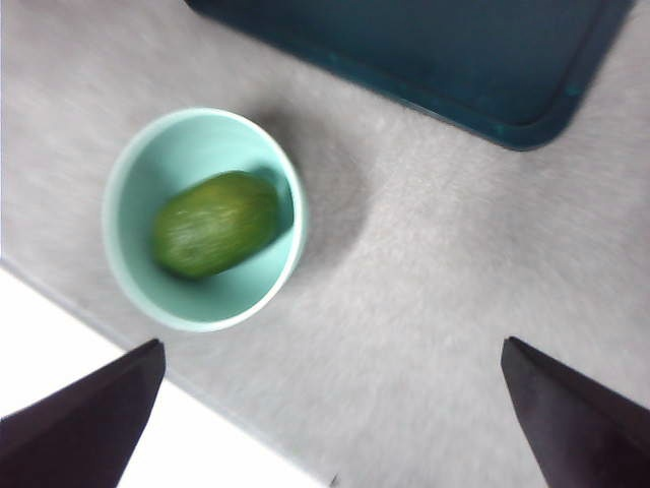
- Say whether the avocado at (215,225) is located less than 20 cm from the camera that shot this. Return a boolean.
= false
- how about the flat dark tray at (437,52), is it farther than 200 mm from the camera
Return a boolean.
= true
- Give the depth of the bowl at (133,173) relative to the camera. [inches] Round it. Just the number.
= 11
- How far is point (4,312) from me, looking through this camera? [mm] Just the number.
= 364
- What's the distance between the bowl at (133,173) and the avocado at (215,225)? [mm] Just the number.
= 61
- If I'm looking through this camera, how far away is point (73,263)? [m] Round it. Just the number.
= 0.34
